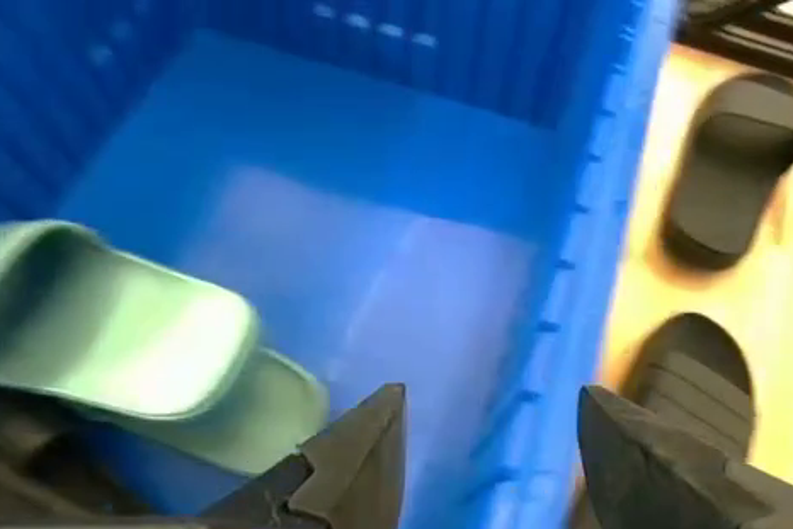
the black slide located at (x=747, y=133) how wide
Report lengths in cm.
8.6
